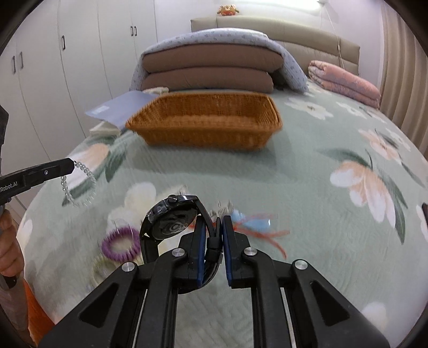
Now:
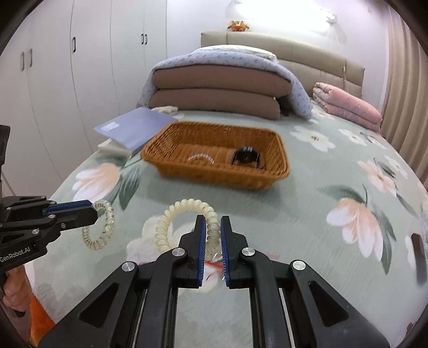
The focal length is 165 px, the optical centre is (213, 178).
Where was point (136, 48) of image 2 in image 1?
[126, 40]
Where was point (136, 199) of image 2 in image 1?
[122, 170]
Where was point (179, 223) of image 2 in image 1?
[163, 187]
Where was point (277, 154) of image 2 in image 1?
[269, 114]
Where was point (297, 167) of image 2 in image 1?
[293, 131]
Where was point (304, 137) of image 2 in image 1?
[299, 107]
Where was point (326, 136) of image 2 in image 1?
[323, 107]
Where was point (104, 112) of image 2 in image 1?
[98, 105]
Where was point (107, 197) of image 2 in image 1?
[94, 173]
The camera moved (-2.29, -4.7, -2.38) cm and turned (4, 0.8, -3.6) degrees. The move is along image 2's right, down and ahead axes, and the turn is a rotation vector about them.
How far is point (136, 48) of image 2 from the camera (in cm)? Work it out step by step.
Match in image 1: (126, 40)
Lens distortion: too large to triangulate
Depth by eye ≈ 109.6 cm
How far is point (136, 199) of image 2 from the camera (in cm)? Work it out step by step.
Match in image 1: (122, 170)
Lens distortion: too large to triangulate
Depth by eye ≈ 29.1 cm
